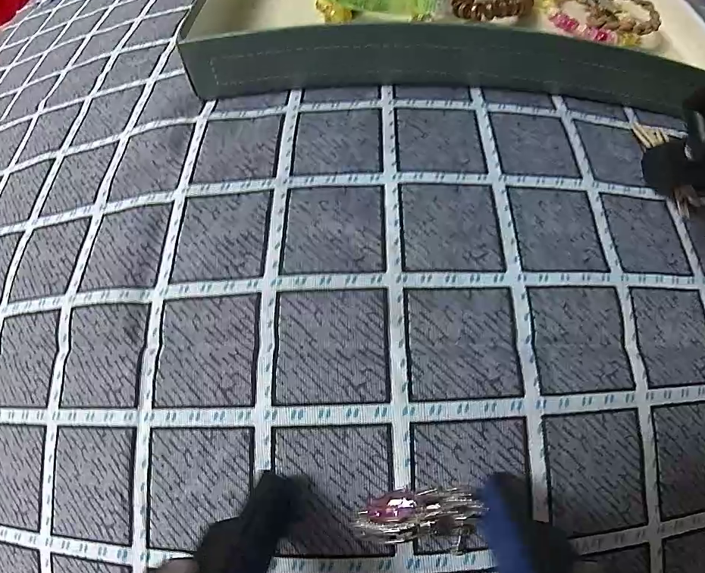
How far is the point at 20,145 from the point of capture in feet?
0.672

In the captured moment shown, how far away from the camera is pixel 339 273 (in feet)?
0.495

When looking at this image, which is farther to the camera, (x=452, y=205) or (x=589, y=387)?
(x=452, y=205)

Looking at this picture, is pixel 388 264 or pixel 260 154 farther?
pixel 260 154

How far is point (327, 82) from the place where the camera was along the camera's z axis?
0.636 feet

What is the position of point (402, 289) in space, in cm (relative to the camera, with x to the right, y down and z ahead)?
(1.6, 0.1, 14.7)

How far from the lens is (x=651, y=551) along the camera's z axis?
0.103 metres

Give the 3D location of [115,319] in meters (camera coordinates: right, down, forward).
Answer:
(-0.082, 0.009, 0.148)

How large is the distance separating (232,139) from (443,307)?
111mm

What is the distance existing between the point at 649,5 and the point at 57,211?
1.134ft

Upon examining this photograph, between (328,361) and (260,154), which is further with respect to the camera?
(260,154)

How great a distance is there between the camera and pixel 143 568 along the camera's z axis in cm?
11.0

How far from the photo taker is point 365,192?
0.544ft

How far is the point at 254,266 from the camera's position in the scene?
15.4 cm

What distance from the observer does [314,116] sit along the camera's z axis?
18.7cm

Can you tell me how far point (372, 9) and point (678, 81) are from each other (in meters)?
0.153

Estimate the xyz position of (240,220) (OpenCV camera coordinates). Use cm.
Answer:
(-4.0, -2.4, 16.3)

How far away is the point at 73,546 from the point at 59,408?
0.154 ft

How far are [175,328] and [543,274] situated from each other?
123 millimetres

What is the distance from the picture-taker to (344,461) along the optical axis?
0.123 metres

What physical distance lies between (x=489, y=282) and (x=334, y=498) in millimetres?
82
